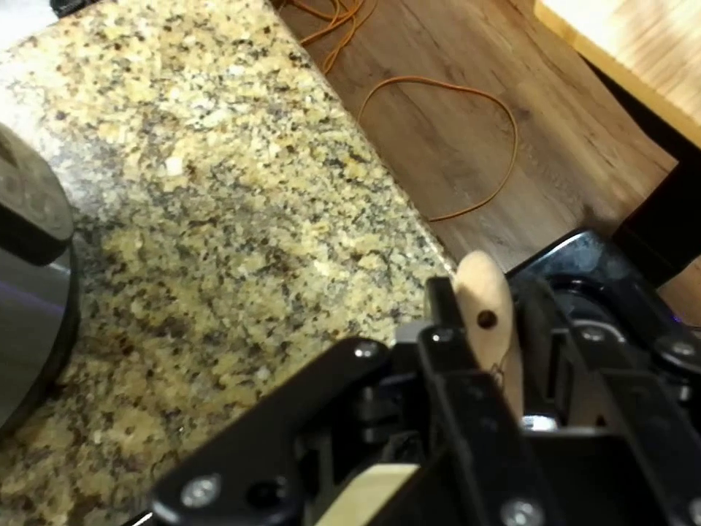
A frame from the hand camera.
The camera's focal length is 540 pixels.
1. If I'm looking through this camera, how far away is the stone counter @ (x=253, y=204)?
Depth: 39 cm.
2. Which is farther out, the surface at (x=338, y=483) or the surface at (x=217, y=141)?
The surface at (x=217, y=141) is further away.
3. Tell me the distance from the viewpoint to the surface at (x=527, y=366).
16 cm, roughly.
4. What is the depth value of the surface at (x=504, y=173)?
It's about 134 cm away.
5. What is the Euclidean distance between the stone counter @ (x=253, y=204) and the surface at (x=433, y=423)?
It's about 31 cm.
6. I need to know which is nearer the camera, the surface at (x=433, y=423) or the surface at (x=75, y=171).
the surface at (x=433, y=423)
